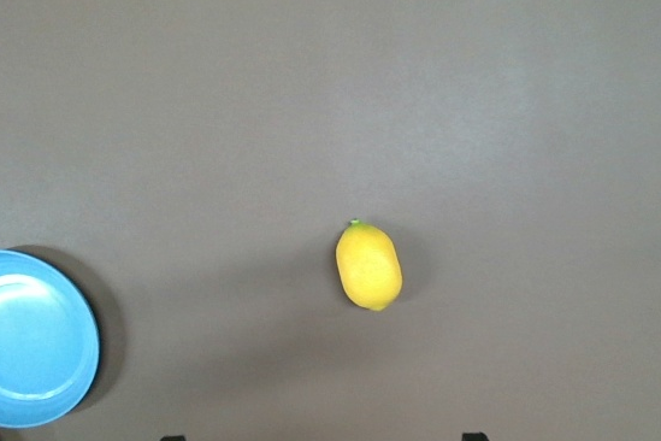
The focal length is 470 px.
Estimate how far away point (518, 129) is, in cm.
46.8
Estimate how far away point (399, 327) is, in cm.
50.6
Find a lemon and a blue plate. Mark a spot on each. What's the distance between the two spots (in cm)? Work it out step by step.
Lemon: pixel (367, 264), depth ≈ 43.8 cm
Blue plate: pixel (23, 337), depth ≈ 51.1 cm
Gap in the image plane ≈ 38.8 cm
Depth gap = 51.1 - 43.8 = 7.3 cm
Straight-line distance = sqrt(gap in the image plane^2 + depth gap^2) = sqrt(38.8^2 + 7.3^2) = 39.5 cm
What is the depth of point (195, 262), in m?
0.500
